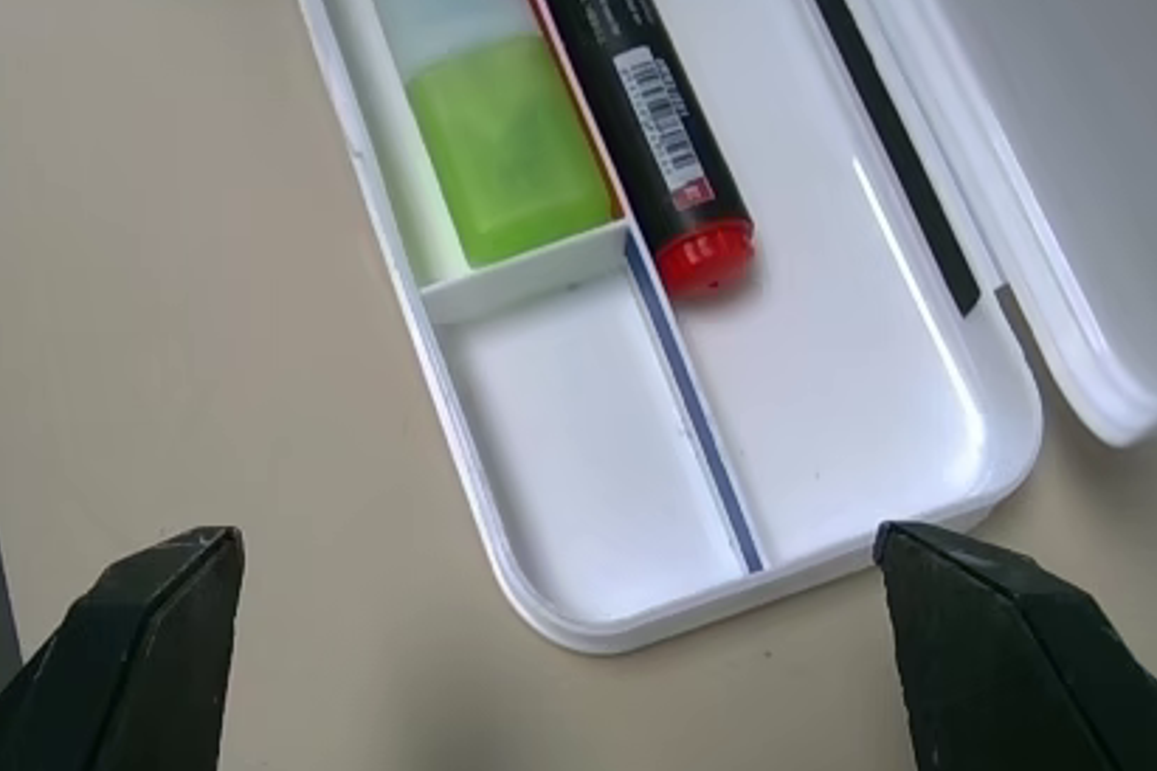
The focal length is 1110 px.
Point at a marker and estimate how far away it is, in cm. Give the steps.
Location: (620, 29)
Edges: (571, 73), (667, 30)
Size in pixels = √((667 − 571)² + (73 − 30)²) = 105 px
Physical size ≈ 1.7 cm
Depth = focal length × physical size / size in pixels = 1110 × 1.7 / 105 = 18.0 cm
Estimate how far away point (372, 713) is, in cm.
17.8
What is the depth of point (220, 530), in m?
0.12
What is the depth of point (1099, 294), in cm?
15.3
